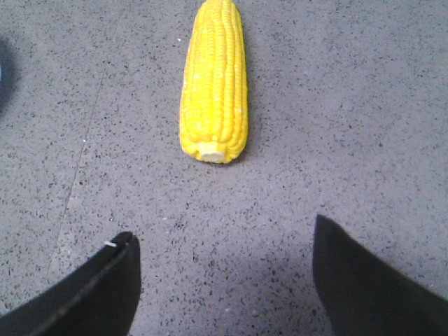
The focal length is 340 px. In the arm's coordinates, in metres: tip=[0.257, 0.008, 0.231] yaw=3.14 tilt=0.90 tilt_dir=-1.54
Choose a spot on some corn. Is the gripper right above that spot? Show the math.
Corn: pixel (213, 118)
Going straight down, the gripper lands at: (238, 308)
Error right in the picture: about -0.011 m
Error up in the picture: about 0.115 m
Picture right, in the arm's axes = (cos(yaw), sin(yaw)) = (cos(3.14), sin(3.14)) = (-1.000, 0.002)
Picture up, in the arm's axes = (-sin(yaw), cos(yaw)) = (-0.002, -1.000)
Move = error right * picture right + error up * picture up = -0.011 * (-1.000, 0.002) + 0.115 * (-0.002, -1.000) = (0.011, -0.115) m
New position = tip + move = (0.257, 0.008) + (0.011, -0.115) = (0.268, -0.107) m
Length of the move = sqrt(0.011^2 + (-0.115)^2) = 0.116 m
Lined up (within 0.02 m)? 0.116 >= 0.02, so no
